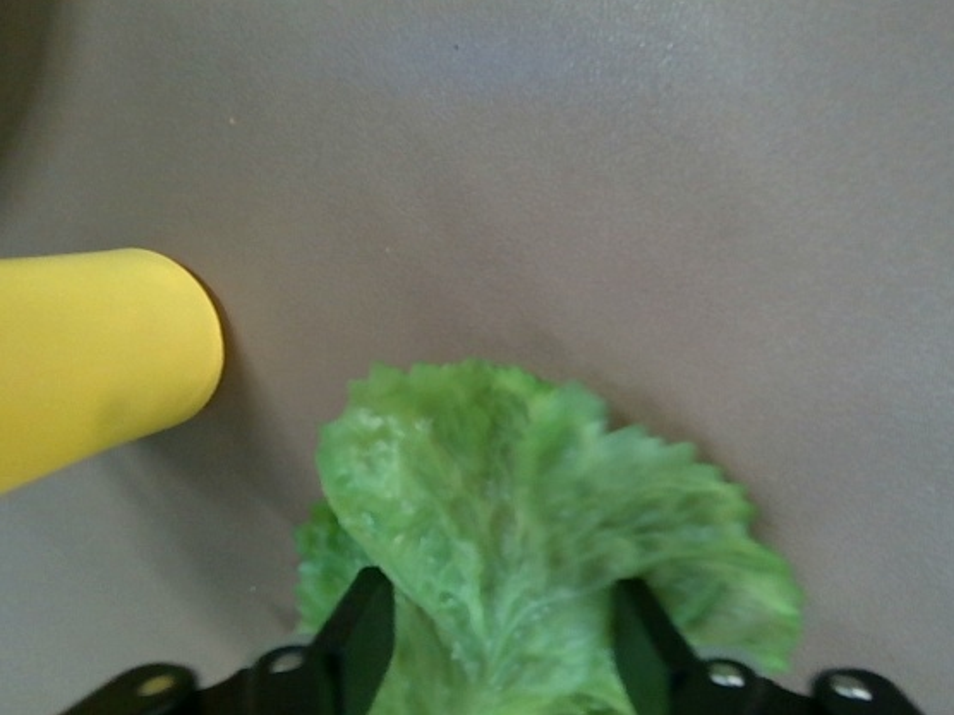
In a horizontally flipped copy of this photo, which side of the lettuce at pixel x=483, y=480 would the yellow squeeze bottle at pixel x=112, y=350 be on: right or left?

Right

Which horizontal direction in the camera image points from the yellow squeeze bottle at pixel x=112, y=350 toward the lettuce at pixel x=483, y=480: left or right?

Right

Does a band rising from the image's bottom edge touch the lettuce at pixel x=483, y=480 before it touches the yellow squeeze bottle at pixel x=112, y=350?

Yes

